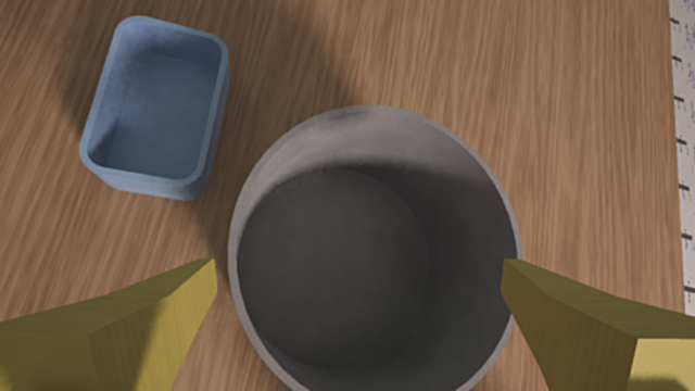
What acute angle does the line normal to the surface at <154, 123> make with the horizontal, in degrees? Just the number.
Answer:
90
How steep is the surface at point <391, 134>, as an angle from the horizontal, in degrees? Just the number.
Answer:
90
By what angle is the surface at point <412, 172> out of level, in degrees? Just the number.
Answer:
90
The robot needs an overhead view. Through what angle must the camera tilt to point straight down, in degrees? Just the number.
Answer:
20
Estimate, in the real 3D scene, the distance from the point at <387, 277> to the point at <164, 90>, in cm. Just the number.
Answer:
18.7
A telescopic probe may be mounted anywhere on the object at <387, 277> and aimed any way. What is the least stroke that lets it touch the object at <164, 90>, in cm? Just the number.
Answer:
2.9
